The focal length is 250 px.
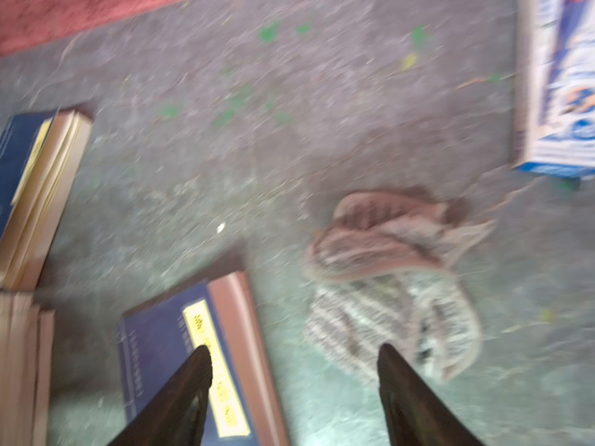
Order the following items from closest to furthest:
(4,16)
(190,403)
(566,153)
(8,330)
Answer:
(190,403) → (566,153) → (8,330) → (4,16)

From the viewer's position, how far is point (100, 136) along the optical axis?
30.1 centimetres

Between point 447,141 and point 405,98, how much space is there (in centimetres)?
5.3

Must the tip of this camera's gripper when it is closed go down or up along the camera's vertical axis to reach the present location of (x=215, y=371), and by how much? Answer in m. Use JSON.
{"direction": "down", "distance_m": 0.062}

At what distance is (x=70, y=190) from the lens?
0.295 m

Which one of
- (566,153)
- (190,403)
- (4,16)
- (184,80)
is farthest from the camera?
(4,16)

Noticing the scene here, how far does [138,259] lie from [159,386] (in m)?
0.114

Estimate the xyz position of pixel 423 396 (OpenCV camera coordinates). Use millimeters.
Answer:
(34, 44, 70)

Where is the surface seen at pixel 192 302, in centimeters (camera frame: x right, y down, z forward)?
(-9.2, 6.5, 21.9)

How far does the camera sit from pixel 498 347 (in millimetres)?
181

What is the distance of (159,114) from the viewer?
0.944 ft

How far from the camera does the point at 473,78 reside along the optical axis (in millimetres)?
221

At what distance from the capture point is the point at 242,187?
0.247 metres

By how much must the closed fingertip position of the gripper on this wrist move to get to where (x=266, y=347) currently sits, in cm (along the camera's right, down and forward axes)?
(-2.5, 4.9, 11.7)

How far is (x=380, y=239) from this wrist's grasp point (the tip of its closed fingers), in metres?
0.113

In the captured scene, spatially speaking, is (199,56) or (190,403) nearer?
(190,403)

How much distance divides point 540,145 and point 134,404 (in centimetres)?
37.9

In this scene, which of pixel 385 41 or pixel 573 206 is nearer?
pixel 573 206

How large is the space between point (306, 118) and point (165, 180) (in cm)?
16.3

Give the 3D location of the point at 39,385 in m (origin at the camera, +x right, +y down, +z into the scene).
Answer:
(-0.238, 0.140, 0.227)

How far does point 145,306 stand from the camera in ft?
0.800

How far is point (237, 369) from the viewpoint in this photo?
0.198 m

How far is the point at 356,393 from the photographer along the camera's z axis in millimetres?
193

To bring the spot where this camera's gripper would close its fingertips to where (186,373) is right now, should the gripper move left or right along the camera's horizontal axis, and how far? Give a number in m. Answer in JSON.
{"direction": "left", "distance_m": 0.034}

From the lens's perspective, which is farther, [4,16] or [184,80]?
[4,16]

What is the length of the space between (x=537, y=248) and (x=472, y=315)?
0.216 ft
